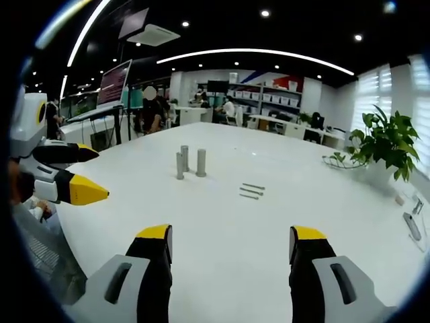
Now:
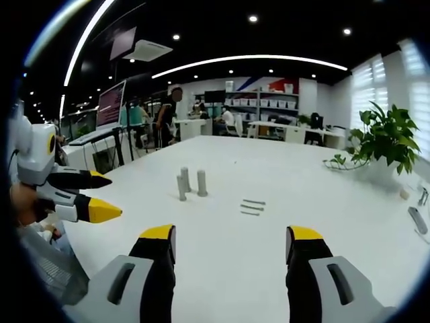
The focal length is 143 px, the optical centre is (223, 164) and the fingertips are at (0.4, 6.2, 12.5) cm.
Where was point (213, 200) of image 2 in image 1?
[212, 181]
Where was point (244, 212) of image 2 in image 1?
[243, 195]
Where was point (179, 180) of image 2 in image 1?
[179, 156]
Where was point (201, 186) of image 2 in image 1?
[200, 166]
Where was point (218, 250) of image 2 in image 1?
[216, 232]
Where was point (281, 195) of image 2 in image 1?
[281, 183]
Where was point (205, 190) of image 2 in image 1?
[204, 171]
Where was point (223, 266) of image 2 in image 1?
[220, 249]
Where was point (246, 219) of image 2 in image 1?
[245, 203]
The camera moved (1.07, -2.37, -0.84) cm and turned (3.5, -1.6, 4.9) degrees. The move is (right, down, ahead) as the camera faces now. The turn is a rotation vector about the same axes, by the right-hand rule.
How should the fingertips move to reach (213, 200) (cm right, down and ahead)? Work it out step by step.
In image 1: (212, 181)
Lens distortion: small
Corrected for the turn = (212, 181) rotated by (-3.5, 1.6, -4.9) degrees = (218, 191)
Disparity in y = 191 - 200 = -9 px, too small to triangulate
Estimated depth ≈ 33.0 cm
Right of the camera ≈ -2.4 cm
Down from the camera ≈ 8.5 cm
From the fingertips = (right, down, depth) - fingertips = (-2.4, 8.5, 33.0) - (0.4, 6.2, 12.5) = (-2.8, 2.3, 20.5) cm
Is that point where the fingertips would close? no
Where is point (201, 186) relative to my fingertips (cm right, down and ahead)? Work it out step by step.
In image 1: (200, 166)
Lens distortion: small
Corrected for the turn = (200, 166) rotated by (-3.5, 1.6, -4.9) degrees = (205, 177)
Disparity in y = 177 - 186 = -9 px, too small to triangulate
Estimated depth ≈ 33.9 cm
Right of the camera ≈ -5.5 cm
Down from the camera ≈ 5.4 cm
From the fingertips = (right, down, depth) - fingertips = (-5.5, 5.4, 33.9) - (0.4, 6.2, 12.5) = (-5.9, -0.8, 21.4) cm
Is that point where the fingertips would close? no
